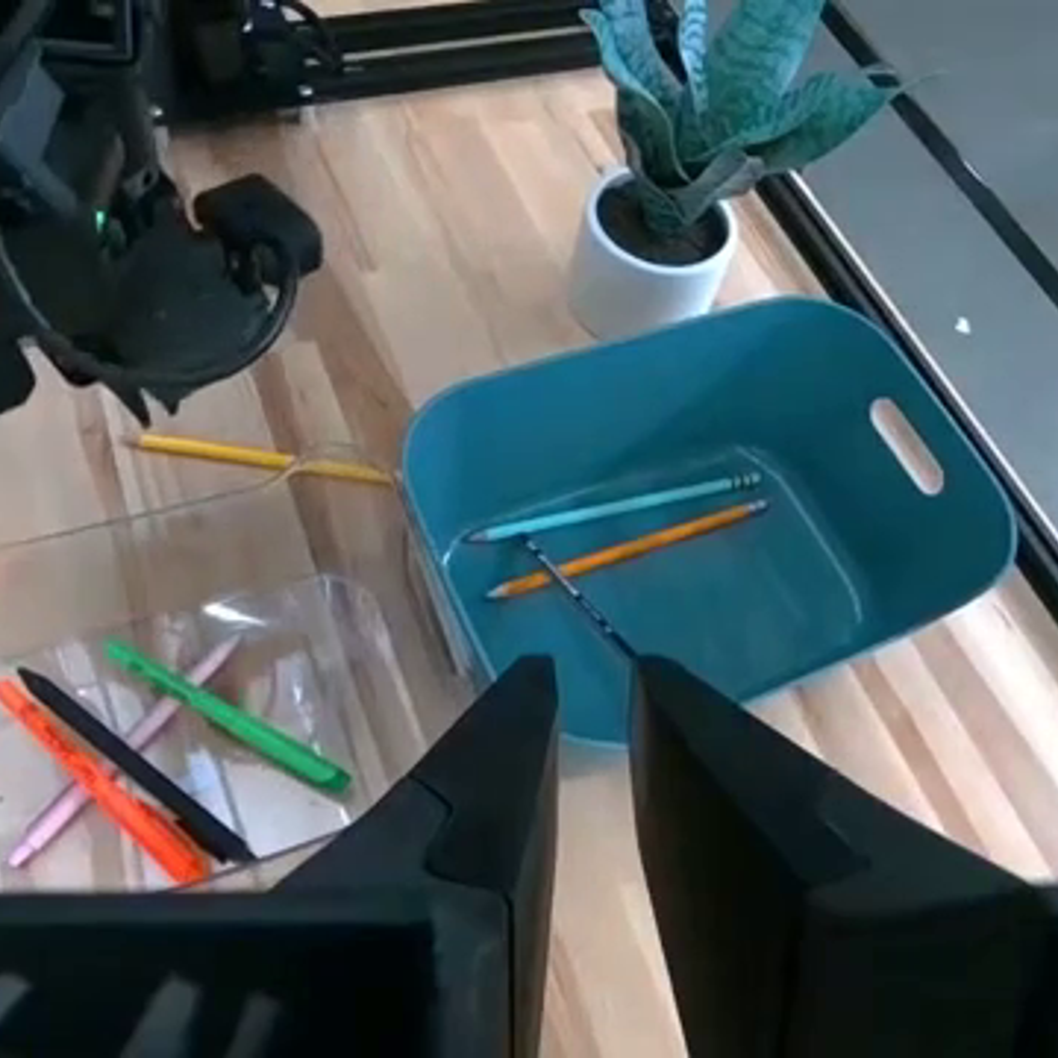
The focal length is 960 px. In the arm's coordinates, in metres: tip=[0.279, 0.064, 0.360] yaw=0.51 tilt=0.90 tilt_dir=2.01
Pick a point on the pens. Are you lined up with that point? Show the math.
Pens: at (145, 756)
Spot straight below the gripper: (462, 995)
Error right in the picture ≈ -0.158 m
Error up in the picture ≈ 0.102 m
Picture right, in the arm's axes = (cos(yaw), sin(yaw)) = (cos(0.51), sin(0.51)) = (0.873, 0.488)
Picture up, in the arm's axes = (-sin(yaw), cos(yaw)) = (-0.488, 0.873)
Move = error right × picture right + error up × picture up = -0.158 × (0.873, 0.488) + 0.102 × (-0.488, 0.873) = (-0.188, 0.012) m
New position = tip + move = (0.279, 0.064) + (-0.188, 0.012) = (0.091, 0.076) m
Distance to move = √((-0.188)² + 0.012²) = 0.188 m
Lined up (within 0.02 m)? 0.188 ≥ 0.02, so no
